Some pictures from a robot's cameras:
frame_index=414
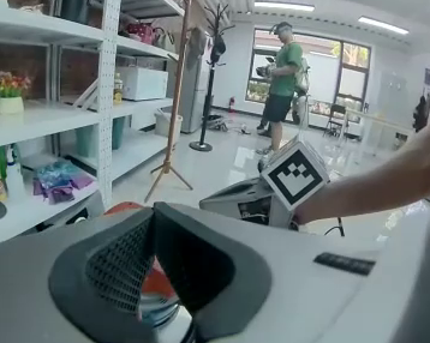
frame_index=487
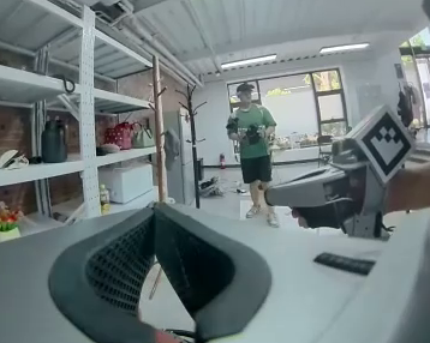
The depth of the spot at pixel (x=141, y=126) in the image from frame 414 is 2203 millimetres.
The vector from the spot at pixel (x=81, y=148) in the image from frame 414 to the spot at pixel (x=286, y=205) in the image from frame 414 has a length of 1316 millimetres.
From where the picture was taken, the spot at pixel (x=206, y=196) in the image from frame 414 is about 1433 millimetres away.
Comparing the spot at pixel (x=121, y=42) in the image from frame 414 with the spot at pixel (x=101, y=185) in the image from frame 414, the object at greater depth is the spot at pixel (x=101, y=185) in the image from frame 414.
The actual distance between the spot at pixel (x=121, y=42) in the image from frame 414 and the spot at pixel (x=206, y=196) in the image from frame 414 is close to 1202 millimetres.
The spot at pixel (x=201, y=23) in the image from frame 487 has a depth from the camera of 2142 millimetres.
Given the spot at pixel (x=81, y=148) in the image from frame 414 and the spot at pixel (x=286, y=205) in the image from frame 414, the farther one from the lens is the spot at pixel (x=81, y=148) in the image from frame 414.
